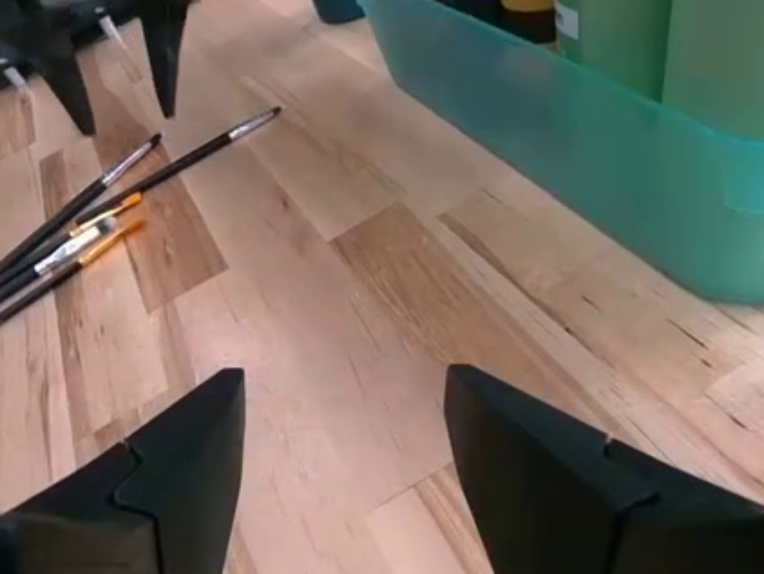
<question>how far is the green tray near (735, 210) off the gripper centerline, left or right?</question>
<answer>Right 10.3 centimeters</answer>
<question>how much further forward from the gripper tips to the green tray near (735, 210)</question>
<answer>5.2 centimeters</answer>
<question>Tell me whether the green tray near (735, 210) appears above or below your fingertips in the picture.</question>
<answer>Above</answer>
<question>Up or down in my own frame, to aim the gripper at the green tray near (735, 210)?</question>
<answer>Up</answer>
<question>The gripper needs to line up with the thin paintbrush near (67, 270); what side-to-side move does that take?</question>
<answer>Left 13.7 centimeters</answer>
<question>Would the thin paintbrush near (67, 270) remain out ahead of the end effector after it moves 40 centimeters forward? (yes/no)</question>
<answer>No</answer>
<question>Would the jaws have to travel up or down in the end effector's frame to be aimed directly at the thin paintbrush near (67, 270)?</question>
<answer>Down</answer>
